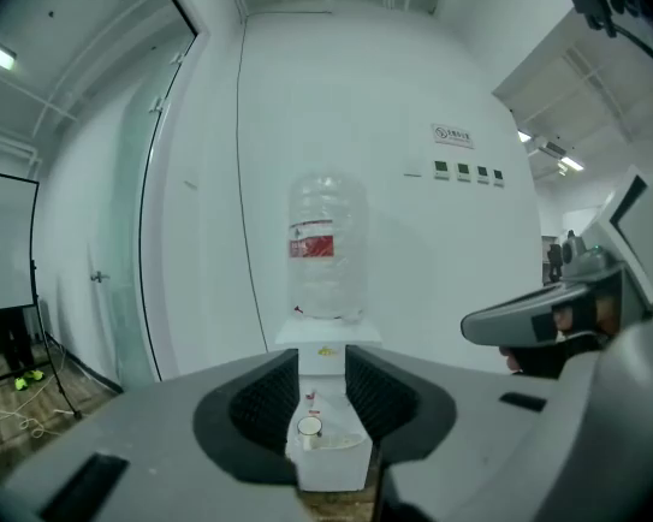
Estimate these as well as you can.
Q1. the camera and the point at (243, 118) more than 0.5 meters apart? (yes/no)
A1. yes

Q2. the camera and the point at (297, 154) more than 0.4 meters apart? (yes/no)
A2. yes

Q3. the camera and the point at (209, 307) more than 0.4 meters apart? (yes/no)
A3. yes

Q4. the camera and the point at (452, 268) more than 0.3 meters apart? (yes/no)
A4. yes

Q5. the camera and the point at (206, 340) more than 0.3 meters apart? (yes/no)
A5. yes

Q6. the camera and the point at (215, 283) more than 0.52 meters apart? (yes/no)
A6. yes

